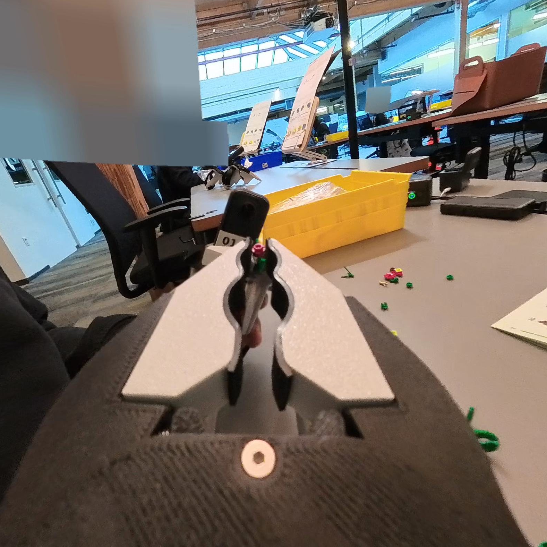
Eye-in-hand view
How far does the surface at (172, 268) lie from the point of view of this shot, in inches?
43.2 in from the camera.
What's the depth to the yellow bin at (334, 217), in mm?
It's about 506 mm away.
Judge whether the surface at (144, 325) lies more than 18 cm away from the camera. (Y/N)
N
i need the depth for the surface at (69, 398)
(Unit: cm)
6.2 cm or so.
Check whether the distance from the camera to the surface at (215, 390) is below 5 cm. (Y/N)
N
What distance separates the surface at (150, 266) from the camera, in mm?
Close to 1029 mm.
